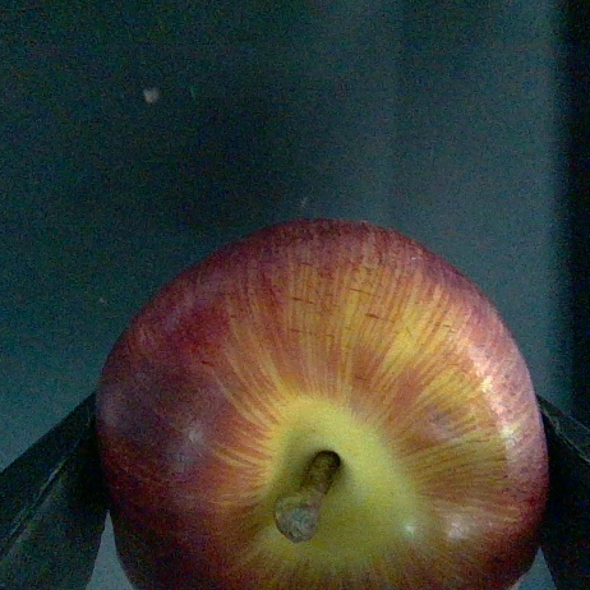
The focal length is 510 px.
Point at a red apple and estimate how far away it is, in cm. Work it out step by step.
Pixel: (318, 411)
Endpoints: (97, 404), (535, 404)
Apparent size = 535 − 97 = 438 px
Physical size ≈ 6.5 cm
Distance = focal length × physical size ÷ apparent size = 510 × 6.5 ÷ 438 = 7.6 cm
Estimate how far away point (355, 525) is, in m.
0.070
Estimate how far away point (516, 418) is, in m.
0.071
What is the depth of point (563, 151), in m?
0.319
